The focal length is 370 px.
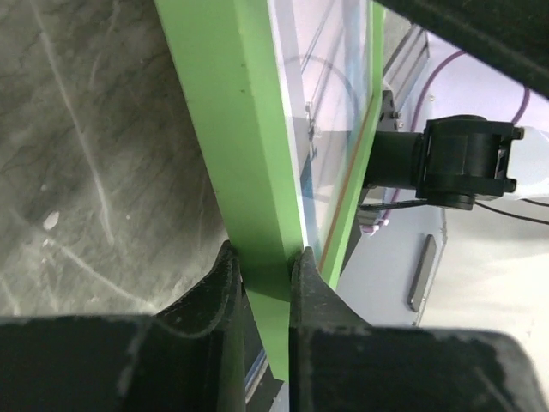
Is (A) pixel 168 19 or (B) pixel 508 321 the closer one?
(A) pixel 168 19

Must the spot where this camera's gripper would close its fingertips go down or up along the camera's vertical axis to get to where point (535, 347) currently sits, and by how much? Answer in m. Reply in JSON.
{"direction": "down", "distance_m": 0.506}

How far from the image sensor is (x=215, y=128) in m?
0.101

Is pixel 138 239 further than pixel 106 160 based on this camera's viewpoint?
Yes

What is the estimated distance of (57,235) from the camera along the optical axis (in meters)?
0.174

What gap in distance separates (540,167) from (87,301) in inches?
14.02

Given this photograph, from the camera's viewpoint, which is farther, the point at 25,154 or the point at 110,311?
the point at 110,311

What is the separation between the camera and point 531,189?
31.3 cm

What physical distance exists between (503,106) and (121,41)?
61.3 cm

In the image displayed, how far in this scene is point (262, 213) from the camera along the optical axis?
11.5 centimetres

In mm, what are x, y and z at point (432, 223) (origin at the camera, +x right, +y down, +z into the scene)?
(338, 37, 773)

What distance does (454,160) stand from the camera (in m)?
0.335

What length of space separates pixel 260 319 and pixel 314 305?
1.4cm

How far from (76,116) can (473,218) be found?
104.6 centimetres

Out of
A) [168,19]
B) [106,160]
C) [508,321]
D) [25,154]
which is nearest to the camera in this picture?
[168,19]

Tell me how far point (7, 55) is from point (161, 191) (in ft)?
0.307

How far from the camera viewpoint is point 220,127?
0.100m

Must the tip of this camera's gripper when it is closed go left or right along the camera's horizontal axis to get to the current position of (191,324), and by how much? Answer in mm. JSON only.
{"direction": "left", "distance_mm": 17}

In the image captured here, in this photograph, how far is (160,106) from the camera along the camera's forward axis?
210mm

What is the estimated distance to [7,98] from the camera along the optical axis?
152 mm

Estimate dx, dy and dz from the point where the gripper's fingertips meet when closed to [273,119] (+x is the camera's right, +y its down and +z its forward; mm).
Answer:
(-1, -42, -48)

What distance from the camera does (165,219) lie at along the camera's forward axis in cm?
22.1

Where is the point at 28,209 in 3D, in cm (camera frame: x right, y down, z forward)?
(-10.6, 0.1, 16.3)

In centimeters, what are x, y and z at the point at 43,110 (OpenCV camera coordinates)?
(-9.9, -4.1, 16.3)

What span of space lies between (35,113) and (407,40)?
1.630 feet

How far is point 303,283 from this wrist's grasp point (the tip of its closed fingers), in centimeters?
5.0

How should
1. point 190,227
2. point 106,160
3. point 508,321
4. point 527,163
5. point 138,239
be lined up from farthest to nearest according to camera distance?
point 508,321 → point 527,163 → point 190,227 → point 138,239 → point 106,160
